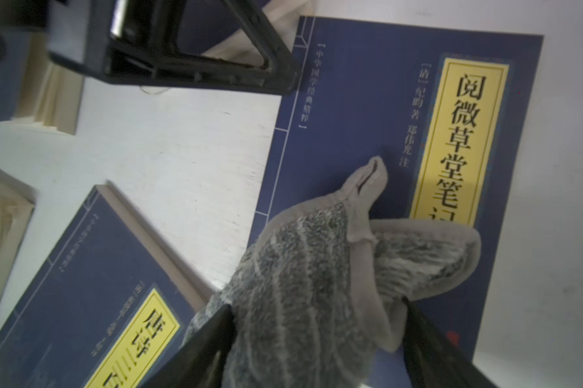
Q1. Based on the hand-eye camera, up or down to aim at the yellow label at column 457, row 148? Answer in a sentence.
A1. In my own camera frame, to point at the yellow label at column 457, row 148 I have to go up.

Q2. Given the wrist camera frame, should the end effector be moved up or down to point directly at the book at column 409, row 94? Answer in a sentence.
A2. In image space, the end effector points at the book at column 409, row 94 after moving up.

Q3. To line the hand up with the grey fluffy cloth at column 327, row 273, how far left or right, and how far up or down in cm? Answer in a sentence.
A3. The gripper is lined up with the grey fluffy cloth once it moves 0.5cm right and 2.3cm up.

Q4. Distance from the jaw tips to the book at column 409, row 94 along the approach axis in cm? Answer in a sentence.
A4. For the fingertips to be even with the book at column 409, row 94, the arm must advance 7.3cm.

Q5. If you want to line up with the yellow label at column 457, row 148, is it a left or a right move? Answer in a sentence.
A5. For alignment with the yellow label at column 457, row 148, the direction of travel is right.

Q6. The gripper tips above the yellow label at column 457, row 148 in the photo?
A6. No.

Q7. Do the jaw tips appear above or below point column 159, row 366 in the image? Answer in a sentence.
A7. The jaw tips appear above point column 159, row 366 in the image.

